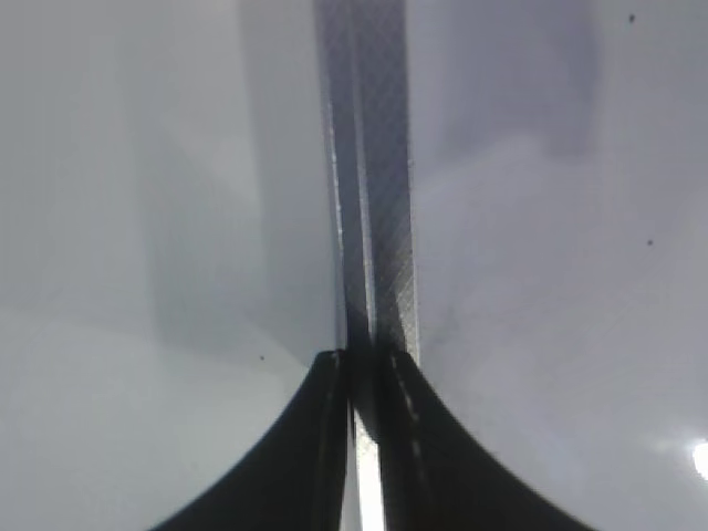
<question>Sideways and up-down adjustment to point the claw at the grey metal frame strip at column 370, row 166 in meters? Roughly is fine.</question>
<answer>That's 0.00 m to the right and 0.05 m up.</answer>
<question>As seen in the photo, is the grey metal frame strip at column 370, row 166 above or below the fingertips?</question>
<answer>The grey metal frame strip at column 370, row 166 appears above the fingertips in the photo.</answer>
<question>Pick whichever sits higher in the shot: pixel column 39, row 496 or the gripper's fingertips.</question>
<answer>In the shot, the gripper's fingertips appear higher than pixel column 39, row 496.</answer>
